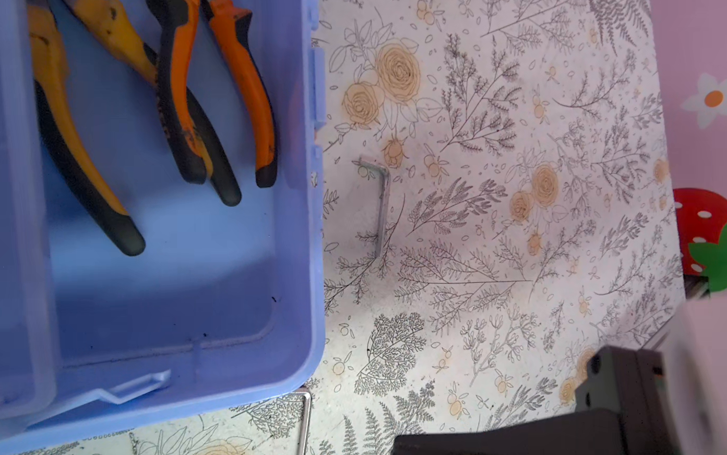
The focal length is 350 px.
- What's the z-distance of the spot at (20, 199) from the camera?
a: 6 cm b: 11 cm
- b: 11 cm
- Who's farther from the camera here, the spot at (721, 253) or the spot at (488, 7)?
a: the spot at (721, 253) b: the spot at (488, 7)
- a: the spot at (721, 253)
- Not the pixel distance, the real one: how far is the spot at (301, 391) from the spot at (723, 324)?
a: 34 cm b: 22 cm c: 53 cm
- b: 22 cm
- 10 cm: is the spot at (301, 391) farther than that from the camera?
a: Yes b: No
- a: Yes
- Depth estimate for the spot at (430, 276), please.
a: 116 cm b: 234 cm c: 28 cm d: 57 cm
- c: 28 cm
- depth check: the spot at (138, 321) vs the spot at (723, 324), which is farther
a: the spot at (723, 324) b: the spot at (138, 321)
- b: the spot at (138, 321)
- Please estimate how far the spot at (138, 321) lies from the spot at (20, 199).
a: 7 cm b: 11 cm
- b: 11 cm
